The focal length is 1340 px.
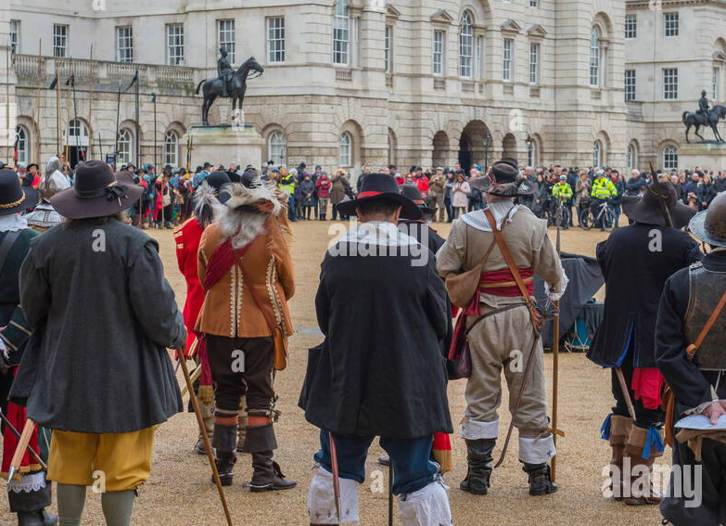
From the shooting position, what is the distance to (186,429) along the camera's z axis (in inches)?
416

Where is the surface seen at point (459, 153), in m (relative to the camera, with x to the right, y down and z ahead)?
(4.07, -4.61, 56.48)

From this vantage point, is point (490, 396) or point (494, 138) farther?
point (494, 138)

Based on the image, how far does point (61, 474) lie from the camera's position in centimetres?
673

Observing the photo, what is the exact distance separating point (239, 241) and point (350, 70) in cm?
4130

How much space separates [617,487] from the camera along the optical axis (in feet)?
27.9

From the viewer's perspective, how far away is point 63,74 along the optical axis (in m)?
42.6

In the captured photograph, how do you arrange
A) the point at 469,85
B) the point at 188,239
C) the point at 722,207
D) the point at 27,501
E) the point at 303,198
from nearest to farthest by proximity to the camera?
the point at 722,207
the point at 27,501
the point at 188,239
the point at 303,198
the point at 469,85

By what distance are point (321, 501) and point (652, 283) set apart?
2724 millimetres

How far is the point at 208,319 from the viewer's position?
8.78 metres

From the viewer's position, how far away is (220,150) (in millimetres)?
40580

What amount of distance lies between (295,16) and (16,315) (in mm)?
40858

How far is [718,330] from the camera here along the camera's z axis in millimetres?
5982

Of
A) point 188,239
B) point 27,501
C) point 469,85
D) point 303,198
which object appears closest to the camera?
point 27,501

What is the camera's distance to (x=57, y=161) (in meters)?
23.3

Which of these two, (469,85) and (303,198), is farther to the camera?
(469,85)

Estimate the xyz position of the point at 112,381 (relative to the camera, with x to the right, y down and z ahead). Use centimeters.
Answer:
(-123, 58, 660)

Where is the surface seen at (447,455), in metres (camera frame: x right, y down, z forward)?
(0.46, 1.04, 7.21)

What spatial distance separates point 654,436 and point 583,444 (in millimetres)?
1817

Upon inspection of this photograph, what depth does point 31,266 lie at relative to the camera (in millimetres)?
6707

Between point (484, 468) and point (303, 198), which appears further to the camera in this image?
point (303, 198)

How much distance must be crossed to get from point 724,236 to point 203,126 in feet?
117

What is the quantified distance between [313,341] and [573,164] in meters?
46.3
